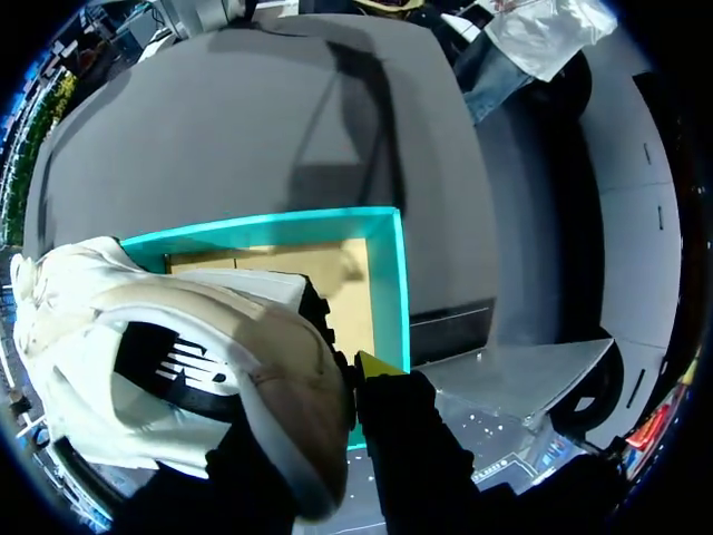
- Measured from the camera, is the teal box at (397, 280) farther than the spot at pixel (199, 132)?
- No
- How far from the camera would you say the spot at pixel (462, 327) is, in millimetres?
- Around 419 millimetres
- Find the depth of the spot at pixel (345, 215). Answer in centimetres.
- Around 23.8 centimetres
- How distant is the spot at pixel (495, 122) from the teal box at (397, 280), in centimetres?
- Around 199.0 centimetres
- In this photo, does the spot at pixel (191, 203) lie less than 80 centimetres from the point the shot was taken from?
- Yes
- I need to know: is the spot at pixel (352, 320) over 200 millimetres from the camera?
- Yes
